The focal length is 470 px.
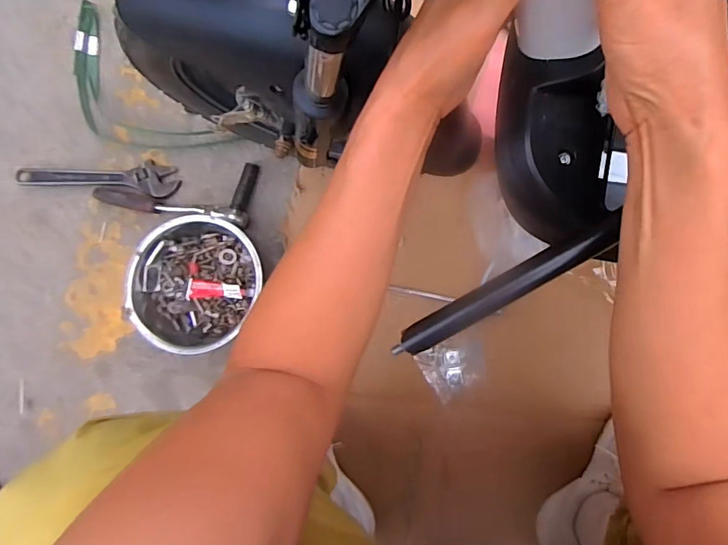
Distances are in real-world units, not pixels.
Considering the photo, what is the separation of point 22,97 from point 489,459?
3.085 ft

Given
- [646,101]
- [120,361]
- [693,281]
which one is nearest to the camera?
[646,101]

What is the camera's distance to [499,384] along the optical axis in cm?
66.5

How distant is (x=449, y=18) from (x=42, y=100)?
838 mm

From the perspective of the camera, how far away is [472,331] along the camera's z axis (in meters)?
0.671

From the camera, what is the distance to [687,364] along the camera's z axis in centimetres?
24.2

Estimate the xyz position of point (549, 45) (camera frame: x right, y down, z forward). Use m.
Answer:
(0.121, -0.148, 0.284)

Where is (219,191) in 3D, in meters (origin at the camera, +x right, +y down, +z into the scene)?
(-0.216, -0.127, 0.750)

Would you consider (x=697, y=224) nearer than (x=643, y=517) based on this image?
Yes

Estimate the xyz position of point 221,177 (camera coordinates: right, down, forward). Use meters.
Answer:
(-0.212, -0.148, 0.747)

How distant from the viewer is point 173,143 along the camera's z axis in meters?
0.778

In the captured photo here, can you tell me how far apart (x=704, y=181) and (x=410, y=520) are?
0.621 m

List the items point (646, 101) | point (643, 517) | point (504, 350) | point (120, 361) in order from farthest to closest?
1. point (120, 361)
2. point (504, 350)
3. point (643, 517)
4. point (646, 101)

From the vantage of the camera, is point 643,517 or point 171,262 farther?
point 171,262

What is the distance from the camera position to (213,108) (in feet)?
2.015

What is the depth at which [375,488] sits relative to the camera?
68.4cm

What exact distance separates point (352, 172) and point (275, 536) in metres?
0.202

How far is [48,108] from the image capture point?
82.6cm

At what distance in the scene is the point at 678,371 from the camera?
0.246m

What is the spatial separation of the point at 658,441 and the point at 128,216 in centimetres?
75.1

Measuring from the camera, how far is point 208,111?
62.5 centimetres

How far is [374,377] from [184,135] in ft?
1.596

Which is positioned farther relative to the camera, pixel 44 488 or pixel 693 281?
pixel 44 488
